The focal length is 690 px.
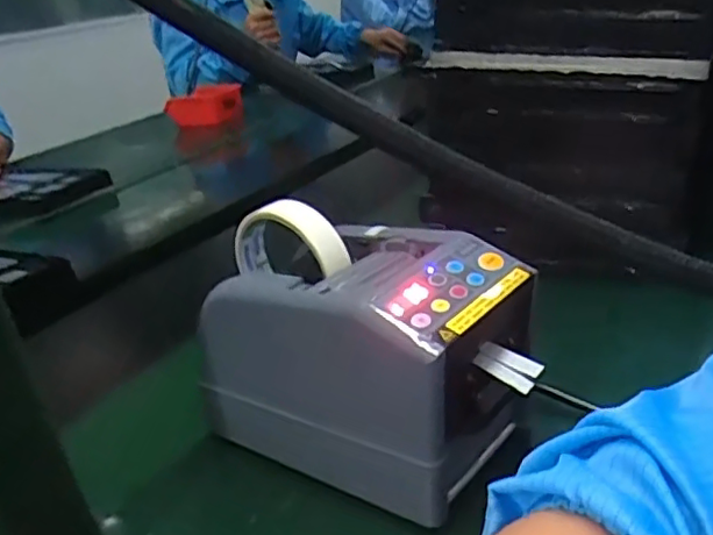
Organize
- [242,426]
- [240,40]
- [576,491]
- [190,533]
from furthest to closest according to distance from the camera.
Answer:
[240,40] → [242,426] → [190,533] → [576,491]

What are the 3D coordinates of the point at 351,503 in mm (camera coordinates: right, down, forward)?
(-2, 135, 402)

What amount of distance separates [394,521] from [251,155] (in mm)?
1274

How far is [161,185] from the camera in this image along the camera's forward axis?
163.7 centimetres

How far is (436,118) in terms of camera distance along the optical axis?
0.660 m

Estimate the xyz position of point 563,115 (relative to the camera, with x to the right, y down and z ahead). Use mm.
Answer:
(183, -135, 597)

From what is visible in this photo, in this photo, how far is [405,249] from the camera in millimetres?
423

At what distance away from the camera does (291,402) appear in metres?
0.418

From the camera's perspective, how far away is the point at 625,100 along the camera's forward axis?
559 millimetres

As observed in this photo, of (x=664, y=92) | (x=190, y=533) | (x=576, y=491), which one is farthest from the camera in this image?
(x=664, y=92)

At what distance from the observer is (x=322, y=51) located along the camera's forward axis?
2124 mm

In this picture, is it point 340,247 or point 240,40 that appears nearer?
point 340,247

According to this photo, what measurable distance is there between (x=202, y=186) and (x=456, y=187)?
1.103 metres

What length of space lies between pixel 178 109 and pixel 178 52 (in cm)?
34.7

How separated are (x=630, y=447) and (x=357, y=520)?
192 mm

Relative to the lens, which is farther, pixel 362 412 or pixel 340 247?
pixel 340 247

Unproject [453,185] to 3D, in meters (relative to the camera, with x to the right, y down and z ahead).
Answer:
(0.093, -0.078, 0.656)

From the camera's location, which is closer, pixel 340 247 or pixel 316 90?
pixel 340 247

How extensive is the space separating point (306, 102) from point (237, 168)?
1.501 feet

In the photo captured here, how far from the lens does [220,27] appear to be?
73.54 inches

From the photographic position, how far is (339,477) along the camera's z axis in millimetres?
409

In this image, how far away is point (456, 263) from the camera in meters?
0.379

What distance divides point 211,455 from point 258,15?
4.768 feet
